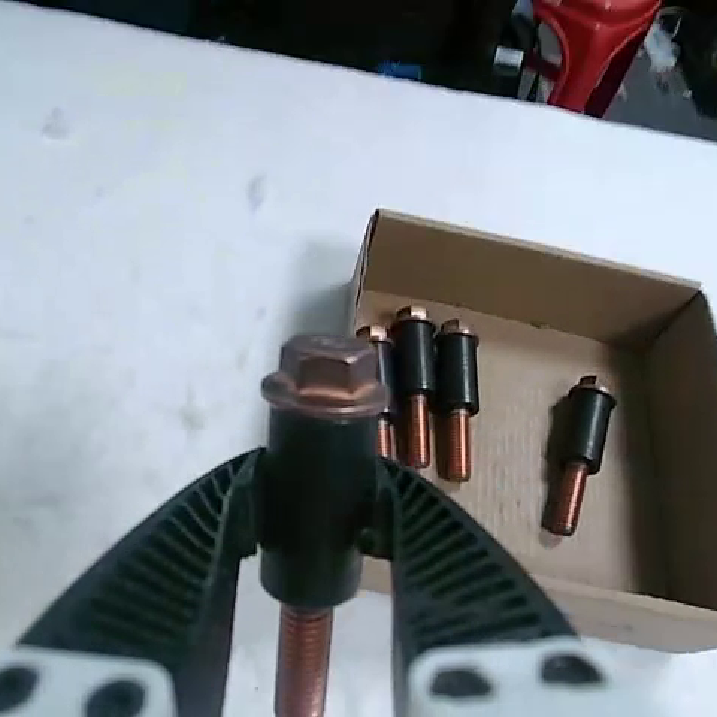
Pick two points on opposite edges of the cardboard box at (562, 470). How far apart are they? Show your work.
Physical span ≈ 15.9 cm
Edge pixels: (521, 243), (593, 635)
Apparent span = √((593 − 521)² + (635 − 243)²) = 399 px
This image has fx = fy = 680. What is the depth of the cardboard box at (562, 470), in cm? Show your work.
Distance = focal length × physical span ÷ apparent span = 680 × 15.9 ÷ 399 = 27.1 cm
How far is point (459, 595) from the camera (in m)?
0.092
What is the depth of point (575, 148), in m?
0.402
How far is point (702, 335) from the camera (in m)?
0.292
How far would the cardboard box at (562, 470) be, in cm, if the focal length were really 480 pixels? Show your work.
Distance = focal length × physical span ÷ apparent span = 480 × 15.9 ÷ 399 = 19.1 cm
